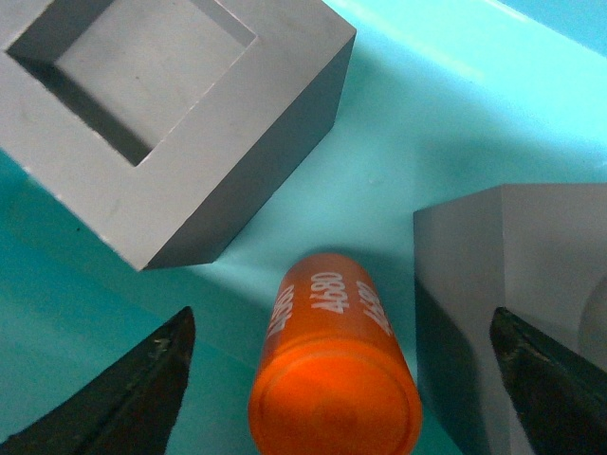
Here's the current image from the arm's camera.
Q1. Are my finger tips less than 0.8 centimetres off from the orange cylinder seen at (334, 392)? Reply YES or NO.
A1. NO

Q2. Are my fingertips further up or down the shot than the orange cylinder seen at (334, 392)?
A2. up

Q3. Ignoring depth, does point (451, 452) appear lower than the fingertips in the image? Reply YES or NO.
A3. YES

